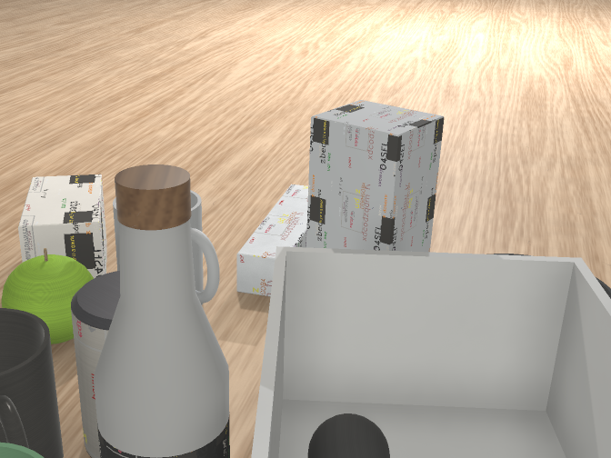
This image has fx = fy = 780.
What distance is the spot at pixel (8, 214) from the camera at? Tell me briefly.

I'd say 859 millimeters.

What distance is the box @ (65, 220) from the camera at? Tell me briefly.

I'd say 653 millimeters.

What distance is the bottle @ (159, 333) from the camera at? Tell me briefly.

I'd say 320 millimeters.

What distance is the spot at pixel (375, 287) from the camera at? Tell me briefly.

I'd say 522 millimeters.

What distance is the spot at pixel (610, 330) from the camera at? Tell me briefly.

I'd say 448 millimeters.

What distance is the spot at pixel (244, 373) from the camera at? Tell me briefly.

I'd say 592 millimeters.

